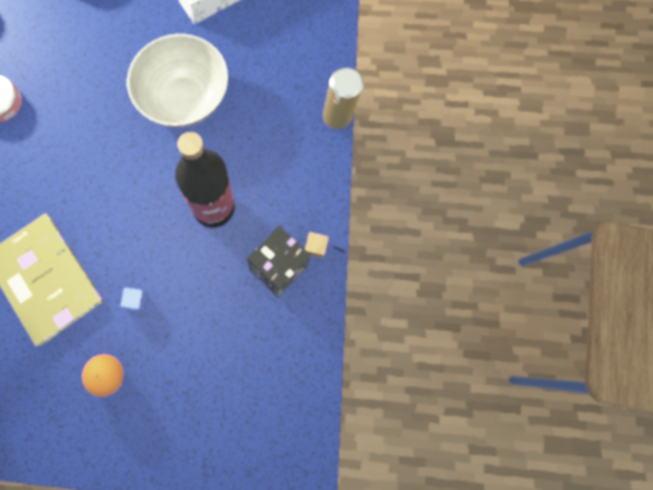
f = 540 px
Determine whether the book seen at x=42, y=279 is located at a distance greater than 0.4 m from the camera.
Yes
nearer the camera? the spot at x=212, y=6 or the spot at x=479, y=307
spot at x=212, y=6
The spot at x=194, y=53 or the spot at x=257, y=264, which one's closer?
spot at x=257, y=264
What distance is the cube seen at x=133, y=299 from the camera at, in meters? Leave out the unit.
0.86
